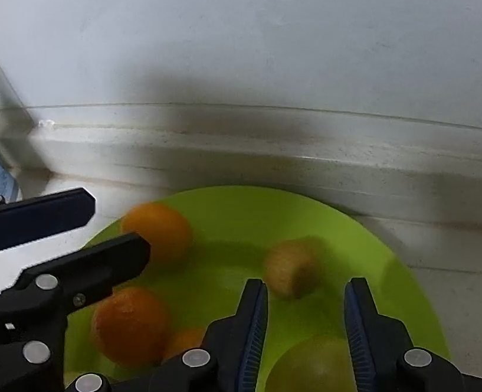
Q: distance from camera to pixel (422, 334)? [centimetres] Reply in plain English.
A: That's 13.5cm.
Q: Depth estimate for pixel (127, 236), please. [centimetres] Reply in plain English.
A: It's roughly 13.2cm from the lens.
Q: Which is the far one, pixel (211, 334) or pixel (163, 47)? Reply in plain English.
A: Pixel (163, 47) is further away.
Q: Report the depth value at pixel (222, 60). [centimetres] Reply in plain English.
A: It's roughly 16.5cm from the lens.
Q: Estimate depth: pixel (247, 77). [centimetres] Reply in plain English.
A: Pixel (247, 77) sits about 16.8cm away.
